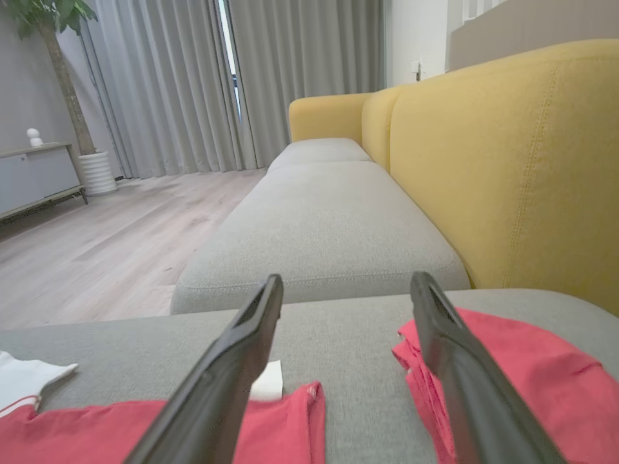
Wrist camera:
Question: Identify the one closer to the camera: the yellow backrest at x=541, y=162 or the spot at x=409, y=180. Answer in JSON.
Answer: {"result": "yellow backrest at x=541, y=162"}

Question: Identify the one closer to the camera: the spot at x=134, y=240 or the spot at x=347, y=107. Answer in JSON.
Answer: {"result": "spot at x=134, y=240"}

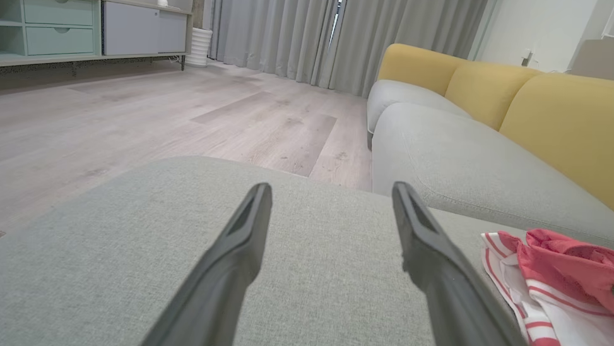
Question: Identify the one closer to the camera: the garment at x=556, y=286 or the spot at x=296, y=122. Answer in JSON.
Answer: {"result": "garment at x=556, y=286"}

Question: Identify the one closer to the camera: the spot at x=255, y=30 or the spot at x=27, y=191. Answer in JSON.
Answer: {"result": "spot at x=27, y=191"}

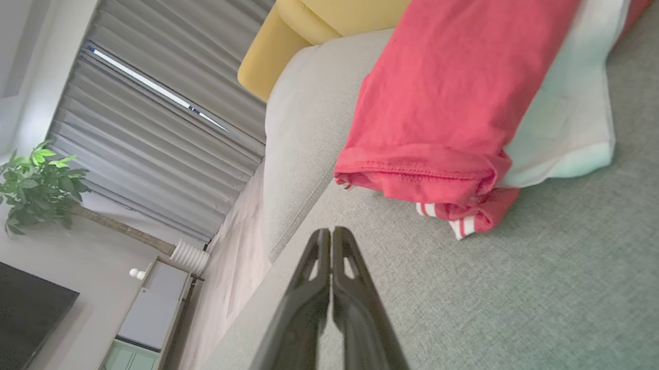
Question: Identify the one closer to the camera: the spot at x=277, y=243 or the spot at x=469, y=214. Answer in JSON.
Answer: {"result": "spot at x=469, y=214"}

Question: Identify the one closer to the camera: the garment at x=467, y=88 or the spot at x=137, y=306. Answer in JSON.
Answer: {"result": "garment at x=467, y=88"}

